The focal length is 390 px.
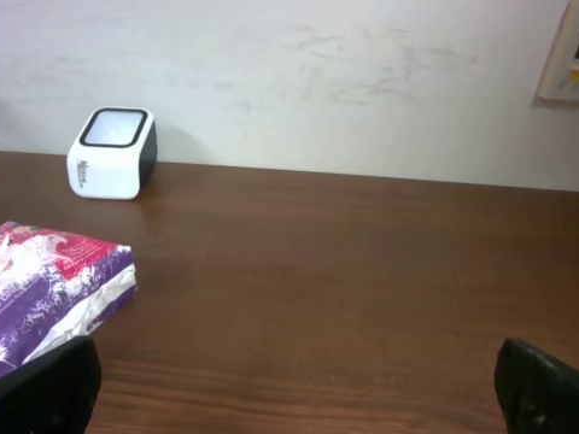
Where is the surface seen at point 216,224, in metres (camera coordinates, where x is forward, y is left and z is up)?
(0.472, 0.088, -0.009)

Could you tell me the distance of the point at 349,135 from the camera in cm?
59.9

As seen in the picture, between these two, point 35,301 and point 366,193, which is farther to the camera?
point 366,193

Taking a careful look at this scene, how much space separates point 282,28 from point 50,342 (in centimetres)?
46.0

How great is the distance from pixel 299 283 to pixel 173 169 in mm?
324

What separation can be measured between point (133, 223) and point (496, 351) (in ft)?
1.306

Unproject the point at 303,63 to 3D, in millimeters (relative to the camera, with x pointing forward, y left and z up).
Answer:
(551, -20, 217)

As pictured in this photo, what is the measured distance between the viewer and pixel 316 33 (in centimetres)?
53.1

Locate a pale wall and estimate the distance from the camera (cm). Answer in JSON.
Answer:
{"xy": [331, 83], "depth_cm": 56.2}

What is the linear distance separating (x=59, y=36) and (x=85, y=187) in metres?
0.231

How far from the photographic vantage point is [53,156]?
62.6 centimetres

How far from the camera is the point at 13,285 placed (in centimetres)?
27.3

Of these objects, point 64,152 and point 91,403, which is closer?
point 91,403

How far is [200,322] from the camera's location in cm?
33.1

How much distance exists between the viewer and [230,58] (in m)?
0.553

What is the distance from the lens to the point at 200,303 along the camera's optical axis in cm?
35.2

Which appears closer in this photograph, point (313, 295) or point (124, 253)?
point (124, 253)

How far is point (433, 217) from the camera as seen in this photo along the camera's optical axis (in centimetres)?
51.9
